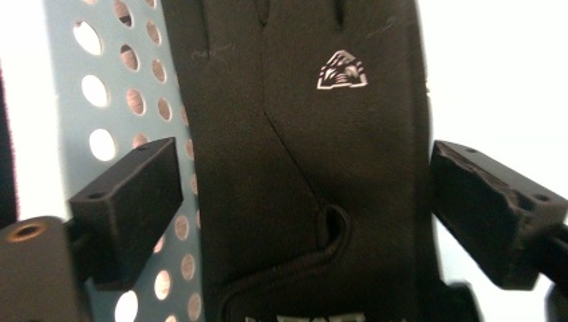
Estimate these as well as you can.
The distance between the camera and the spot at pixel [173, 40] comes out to 5 in.
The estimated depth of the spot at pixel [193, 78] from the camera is 5 in.
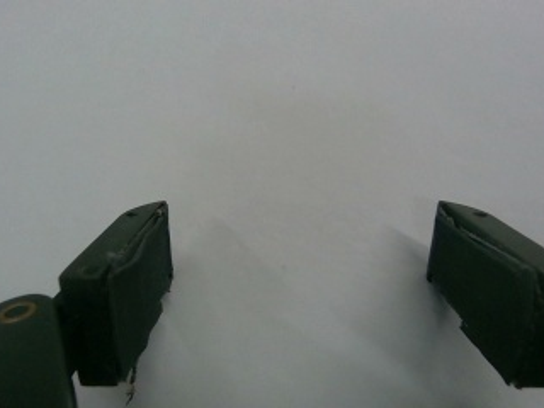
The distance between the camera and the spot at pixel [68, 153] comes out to 5 in.
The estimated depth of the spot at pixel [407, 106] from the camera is 6 in.
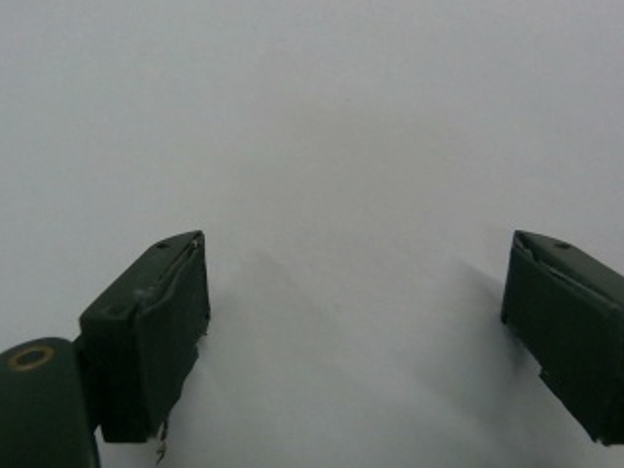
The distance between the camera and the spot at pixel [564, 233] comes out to 5 in.
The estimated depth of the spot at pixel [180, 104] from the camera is 6 in.
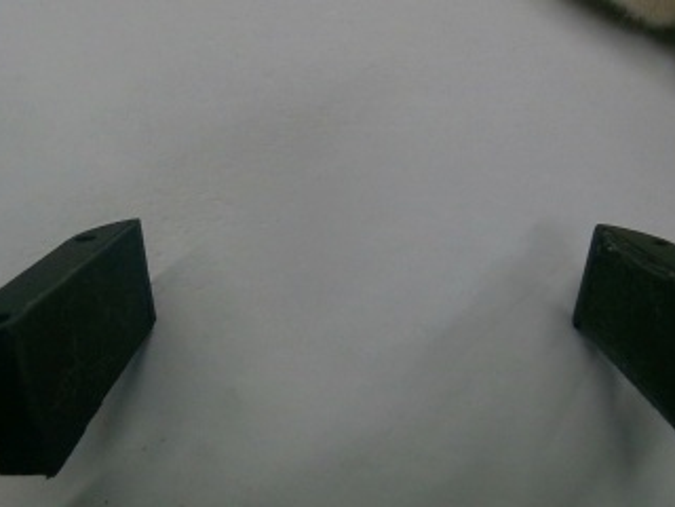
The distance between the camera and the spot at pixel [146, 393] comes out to 4 in.
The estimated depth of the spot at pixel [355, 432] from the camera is 4 in.
